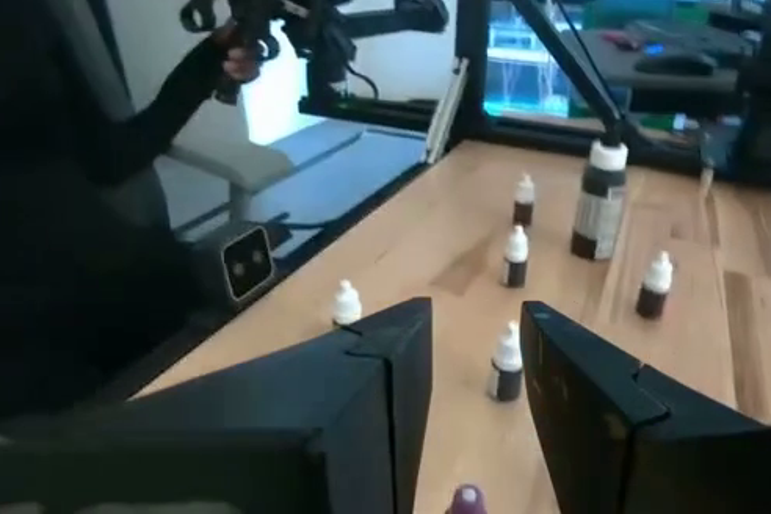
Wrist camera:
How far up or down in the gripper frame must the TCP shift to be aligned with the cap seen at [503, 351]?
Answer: down: 4.1 inches
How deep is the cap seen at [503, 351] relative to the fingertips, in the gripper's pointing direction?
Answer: approximately 5.6 inches
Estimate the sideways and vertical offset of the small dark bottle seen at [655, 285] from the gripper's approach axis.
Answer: right: 5.6 inches and down: 4.0 inches
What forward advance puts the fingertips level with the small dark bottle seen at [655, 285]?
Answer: approximately 8.7 inches
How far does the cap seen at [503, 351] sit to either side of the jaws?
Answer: right: 1.1 inches
